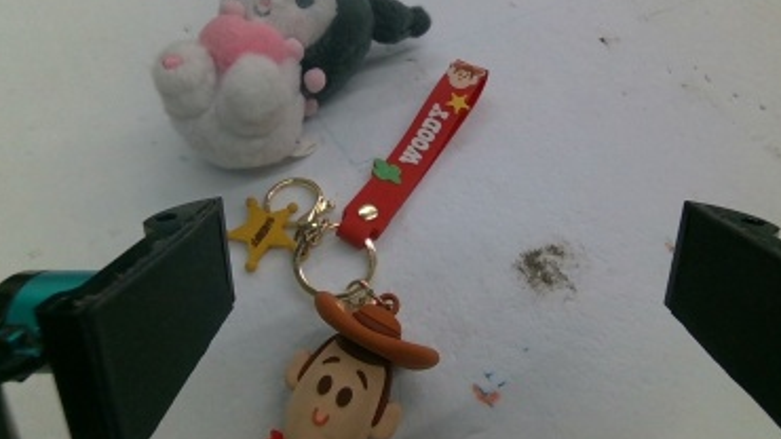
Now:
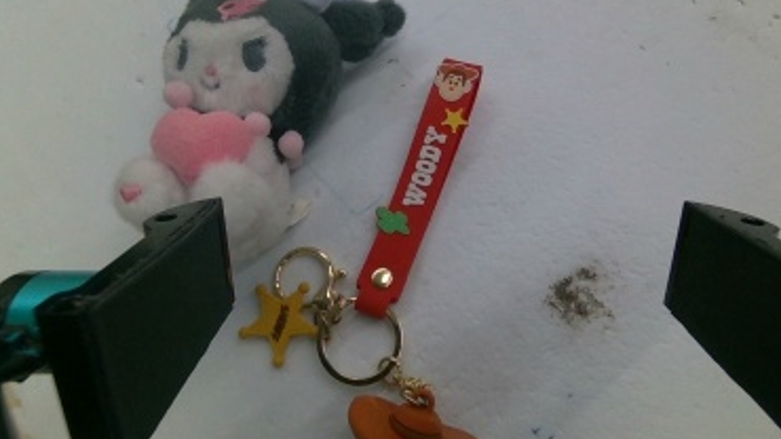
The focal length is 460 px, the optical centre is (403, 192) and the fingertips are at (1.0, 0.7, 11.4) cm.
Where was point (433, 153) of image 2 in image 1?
[434, 125]
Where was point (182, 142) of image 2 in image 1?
[229, 33]
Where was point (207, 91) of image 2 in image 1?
[258, 16]
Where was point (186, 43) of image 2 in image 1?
out of view
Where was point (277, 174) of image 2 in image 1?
[297, 98]
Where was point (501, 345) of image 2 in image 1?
[467, 294]
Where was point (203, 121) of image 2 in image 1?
[251, 25]
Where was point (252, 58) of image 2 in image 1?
out of view
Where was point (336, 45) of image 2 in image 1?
[372, 17]
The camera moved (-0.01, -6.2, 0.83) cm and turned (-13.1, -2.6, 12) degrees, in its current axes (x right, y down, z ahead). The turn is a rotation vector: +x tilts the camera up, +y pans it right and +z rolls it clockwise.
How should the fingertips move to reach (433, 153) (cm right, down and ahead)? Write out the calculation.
Match in image 1: (434, 125)
Lens distortion: small
With the camera's turn undone = (434, 125) rotated by (13.1, 2.6, -12) degrees = (431, 4)
Shift in y = 4 - 153 = -149 px
Pixels from centre = 4 - 192 = -188 px
Depth = (focal length · move down - pixels from centre · move ahead) / shift = (460 · (-6.2) - (-188) · 0.83) / (-149) = (-2852 - (-156.04)) / (-149) = -2695.96 / (-149) = 18.1 cm
Right of the camera = (x - centre x) · depth / focal length = (433 - 403) · 18.1 / 460 = 1.2 cm
Down from the camera = (y - centre y) · depth / focal length = (153 - 192) · 18.1 / 460 = -1.5 cm
From the fingertips = (right, down, depth) - fingertips = (1.2, -1.5, 18.1) - (1.0, 0.7, 11.4) = (0.2, -2.2, 6.7) cm
Would the fingertips close on that exact spot? no
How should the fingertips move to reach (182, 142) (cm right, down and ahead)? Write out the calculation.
Match in image 1: (229, 33)
Lens distortion: small
With the camera's turn undone = (229, 33) rotated by (13.1, 2.6, -12) degrees = (193, -49)
Shift in y = -49 - 142 = -191 px
Pixels from centre = -49 - 192 = -241 px
Depth = (focal length · move down - pixels from centre · move ahead) / shift = (460 · (-6.2) - (-241) · 0.83) / (-191) = (-2852 - (-200.03)) / (-191) = -2651.97 / (-191) = 13.9 cm
Right of the camera = (x - centre x) · depth / focal length = (182 - 403) · 13.9 / 460 = -6.7 cm
Down from the camera = (y - centre y) · depth / focal length = (142 - 192) · 13.9 / 460 = -1.5 cm
From the fingertips = (right, down, depth) - fingertips = (-6.7, -1.5, 13.9) - (1.0, 0.7, 11.4) = (-7.7, -2.2, 2.5) cm
Would the fingertips close on that exact spot? no
